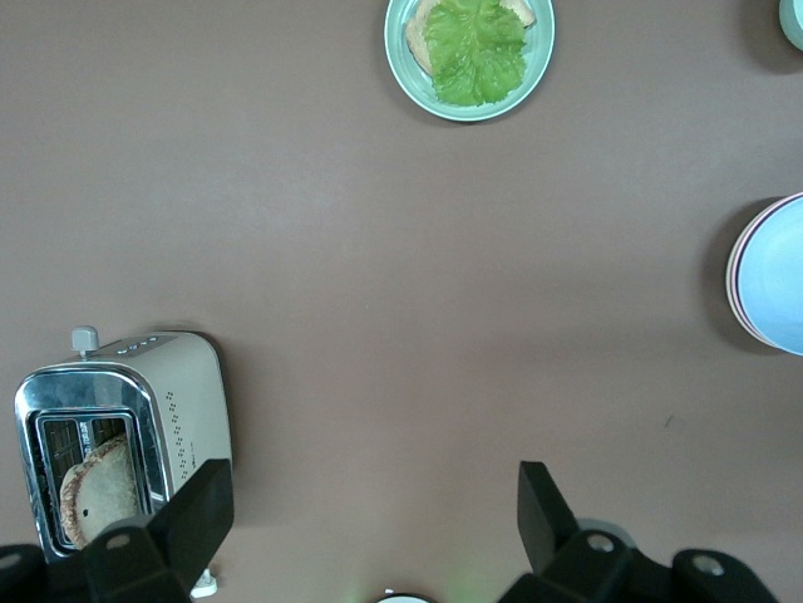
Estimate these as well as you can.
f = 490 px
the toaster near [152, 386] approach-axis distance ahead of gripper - 34cm
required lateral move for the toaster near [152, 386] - Left
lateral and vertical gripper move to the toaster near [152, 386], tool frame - 26cm to the left, 5cm down
